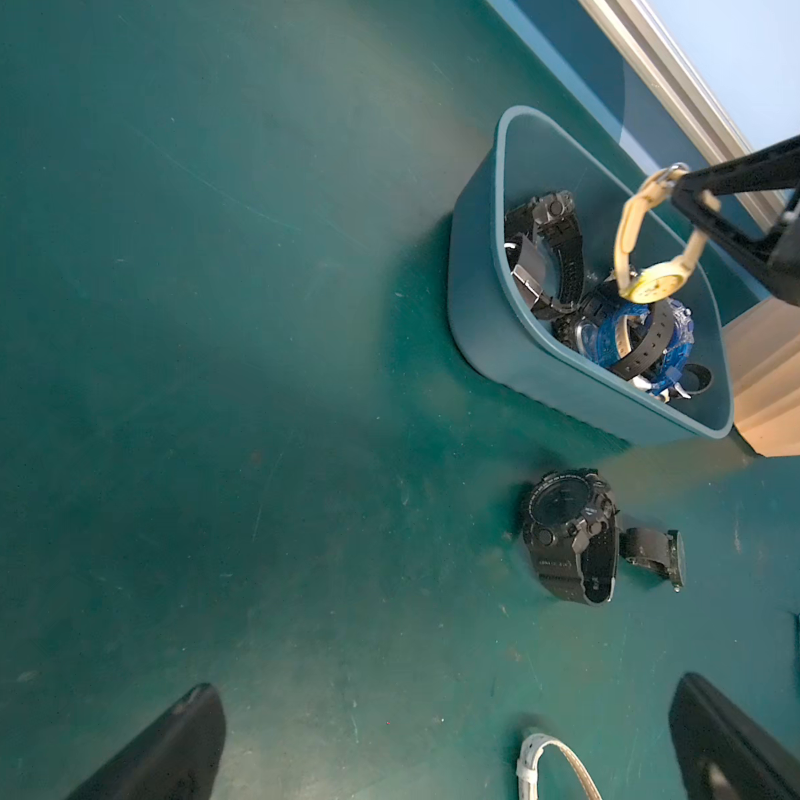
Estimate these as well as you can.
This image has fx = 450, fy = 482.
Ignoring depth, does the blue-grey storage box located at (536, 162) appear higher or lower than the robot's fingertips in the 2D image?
higher
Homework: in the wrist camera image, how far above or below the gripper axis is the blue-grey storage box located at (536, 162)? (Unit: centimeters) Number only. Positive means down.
-9.6
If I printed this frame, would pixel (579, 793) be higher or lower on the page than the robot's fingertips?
lower
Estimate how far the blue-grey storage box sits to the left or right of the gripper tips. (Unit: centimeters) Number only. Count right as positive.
5.9
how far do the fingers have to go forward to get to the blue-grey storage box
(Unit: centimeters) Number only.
27.5
